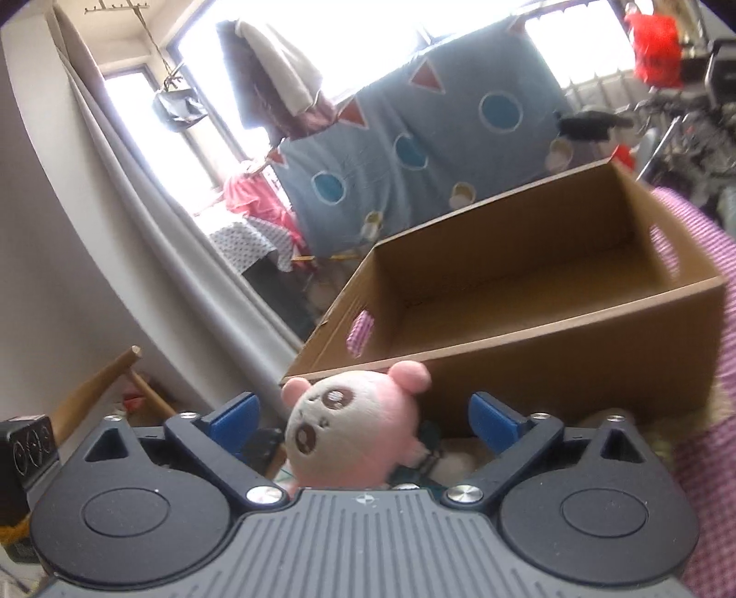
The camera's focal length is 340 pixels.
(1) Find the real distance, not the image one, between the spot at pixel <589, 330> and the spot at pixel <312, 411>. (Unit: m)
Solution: That's roughly 0.166 m.
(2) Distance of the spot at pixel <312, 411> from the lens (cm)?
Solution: The camera is 19.7 cm from the spot at pixel <312, 411>.
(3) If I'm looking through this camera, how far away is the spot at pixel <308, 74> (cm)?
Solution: Estimated at 114.4 cm.
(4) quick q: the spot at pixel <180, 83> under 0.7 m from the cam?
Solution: No
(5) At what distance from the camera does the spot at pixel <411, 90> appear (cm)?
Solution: It's about 140.9 cm away.
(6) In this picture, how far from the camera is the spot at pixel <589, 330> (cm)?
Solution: It's roughly 15.8 cm from the lens.
